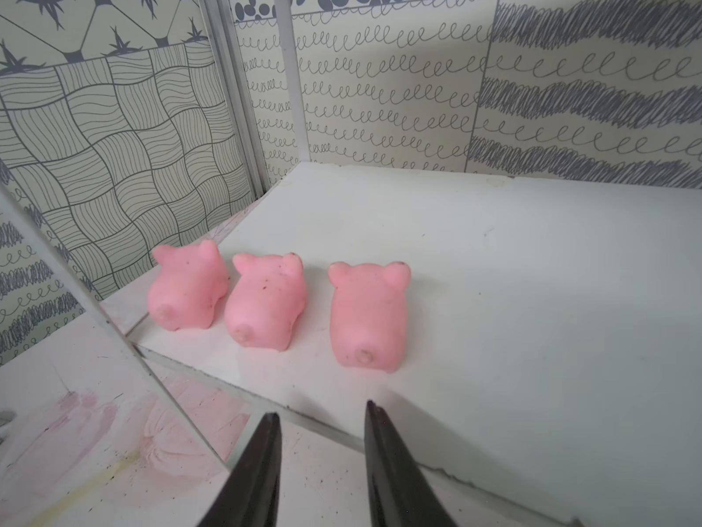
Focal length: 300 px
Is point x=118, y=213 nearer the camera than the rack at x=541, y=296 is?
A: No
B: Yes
A: No
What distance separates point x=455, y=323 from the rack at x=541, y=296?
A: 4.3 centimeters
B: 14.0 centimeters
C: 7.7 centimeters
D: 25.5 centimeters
A: 4.3 centimeters
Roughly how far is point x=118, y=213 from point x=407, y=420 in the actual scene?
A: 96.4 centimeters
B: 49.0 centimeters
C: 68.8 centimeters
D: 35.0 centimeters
B: 49.0 centimeters
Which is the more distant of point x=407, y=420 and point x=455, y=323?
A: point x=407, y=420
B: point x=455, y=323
B: point x=455, y=323
